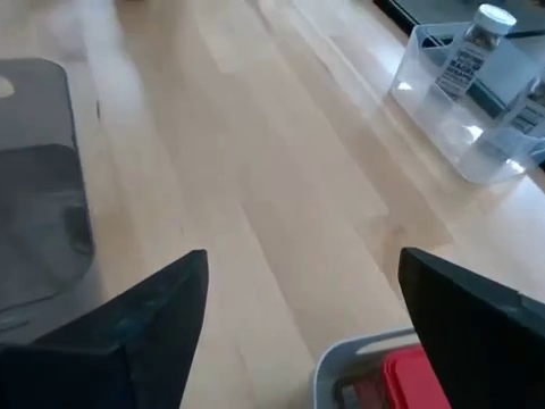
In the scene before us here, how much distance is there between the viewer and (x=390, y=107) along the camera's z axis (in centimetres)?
47.1

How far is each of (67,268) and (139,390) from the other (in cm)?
24.7

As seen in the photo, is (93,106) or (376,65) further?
(376,65)

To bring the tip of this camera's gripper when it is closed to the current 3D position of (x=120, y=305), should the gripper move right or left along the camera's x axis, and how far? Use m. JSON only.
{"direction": "left", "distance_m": 0.038}

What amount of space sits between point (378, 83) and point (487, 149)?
0.178m

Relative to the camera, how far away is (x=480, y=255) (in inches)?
14.13

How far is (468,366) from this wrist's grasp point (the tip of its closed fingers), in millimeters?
47

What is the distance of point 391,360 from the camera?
19.5cm

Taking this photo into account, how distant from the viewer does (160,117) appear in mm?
382

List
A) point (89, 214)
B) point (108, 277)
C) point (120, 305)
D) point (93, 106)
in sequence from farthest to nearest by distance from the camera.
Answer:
point (93, 106) → point (89, 214) → point (108, 277) → point (120, 305)

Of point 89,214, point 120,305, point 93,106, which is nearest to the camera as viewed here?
point 120,305

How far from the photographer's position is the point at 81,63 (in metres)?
0.406

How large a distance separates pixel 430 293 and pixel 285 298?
21.0 centimetres

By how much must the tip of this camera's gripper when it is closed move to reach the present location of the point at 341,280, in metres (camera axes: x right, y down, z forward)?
(0.048, 0.046, 0.203)

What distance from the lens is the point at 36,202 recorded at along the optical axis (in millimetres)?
297

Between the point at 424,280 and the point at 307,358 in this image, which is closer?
the point at 424,280

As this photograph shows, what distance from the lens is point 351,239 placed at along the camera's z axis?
13.35 inches

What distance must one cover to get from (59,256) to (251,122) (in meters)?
0.228

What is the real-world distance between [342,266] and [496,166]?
211 mm

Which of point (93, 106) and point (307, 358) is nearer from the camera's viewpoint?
point (307, 358)

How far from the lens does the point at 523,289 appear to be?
1.134 ft

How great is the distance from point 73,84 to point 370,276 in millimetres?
357

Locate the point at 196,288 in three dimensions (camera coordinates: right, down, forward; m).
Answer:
(-0.019, 0.021, 0.091)

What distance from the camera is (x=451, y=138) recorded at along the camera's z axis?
1.385 feet

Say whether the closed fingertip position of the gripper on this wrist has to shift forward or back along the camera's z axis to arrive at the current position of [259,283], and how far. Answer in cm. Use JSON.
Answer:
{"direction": "forward", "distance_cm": 18.8}

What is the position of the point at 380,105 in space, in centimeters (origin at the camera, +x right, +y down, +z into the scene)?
(13.8, -12.7, 47.1)

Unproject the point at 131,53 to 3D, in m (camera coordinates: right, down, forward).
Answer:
(-0.168, -0.179, 0.433)
